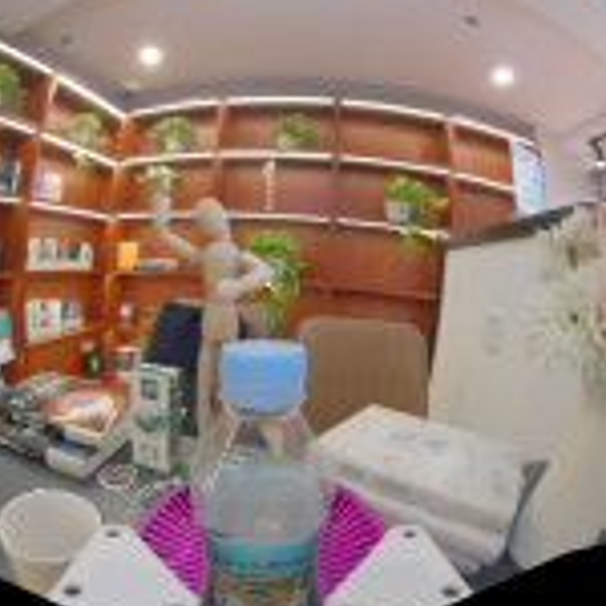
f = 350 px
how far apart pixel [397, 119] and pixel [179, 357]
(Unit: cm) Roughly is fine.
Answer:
225 cm
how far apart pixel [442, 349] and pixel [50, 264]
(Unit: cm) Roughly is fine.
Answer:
225 cm
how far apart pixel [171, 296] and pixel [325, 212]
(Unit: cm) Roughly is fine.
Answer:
131 cm
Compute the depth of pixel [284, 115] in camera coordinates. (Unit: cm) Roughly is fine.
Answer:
234 cm
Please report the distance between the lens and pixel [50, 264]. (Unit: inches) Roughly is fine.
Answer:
73 in
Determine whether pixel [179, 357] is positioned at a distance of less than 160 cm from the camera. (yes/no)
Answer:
yes
